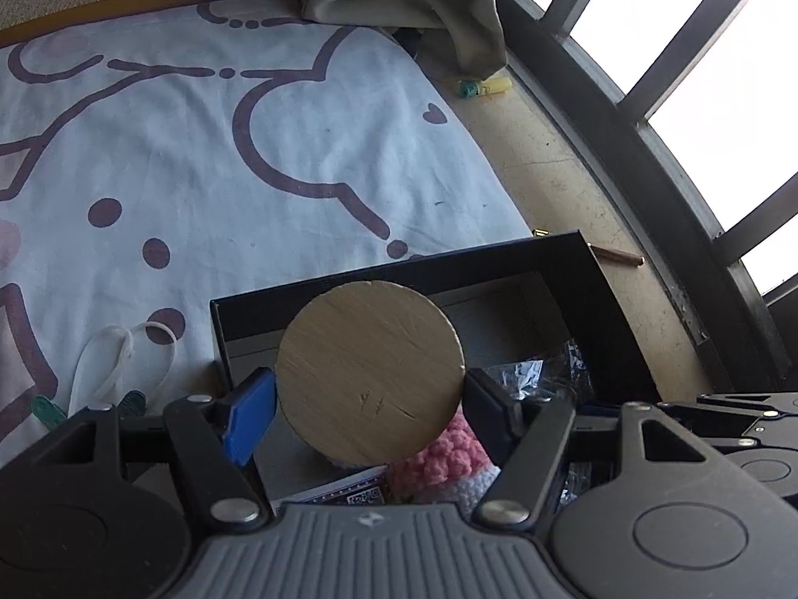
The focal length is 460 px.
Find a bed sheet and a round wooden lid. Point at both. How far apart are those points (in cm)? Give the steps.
Bed sheet: at (73, 182), depth ≈ 23.4 cm
Round wooden lid: at (369, 364), depth ≈ 14.5 cm
Offset across the image ≈ 20.1 cm
Depth offset = 23.4 − 14.5 = 8.9 cm
Distance = √(offset across the image² + depth offset²) = √(20.1² + 8.9²) = 22.0 cm
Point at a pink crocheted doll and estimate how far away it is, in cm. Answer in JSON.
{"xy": [454, 469], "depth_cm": 17.0}
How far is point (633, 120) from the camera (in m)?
0.340
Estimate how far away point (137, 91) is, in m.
0.282
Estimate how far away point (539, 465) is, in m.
0.072
